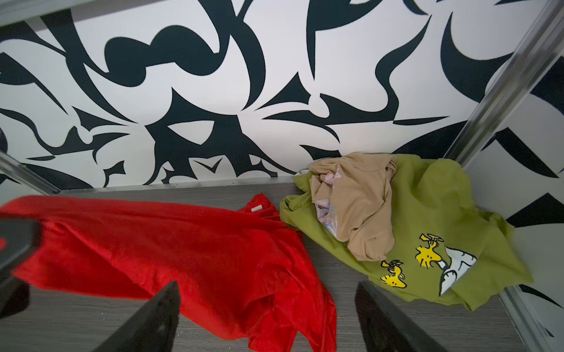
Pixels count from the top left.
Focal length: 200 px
the spot at pixel (470, 218) depth value = 345 millimeters.
Euclidean distance the spot at pixel (99, 319) to the spot at pixel (445, 174) = 718 millimeters.
straight-line distance the spot at pixel (482, 79) to the spot at pixel (413, 84) = 106 millimeters.
the spot at pixel (99, 319) to the spot at pixel (410, 74) depth separation = 57 millimeters.
proximity winner the spot at pixel (445, 174) vs the spot at pixel (204, 140) = The spot at pixel (445, 174).
depth of the spot at pixel (413, 84) = 349 millimeters.
the spot at pixel (482, 79) range from camera = 333 millimeters.
range the spot at pixel (410, 74) to the spot at pixel (470, 218) = 257 millimeters.
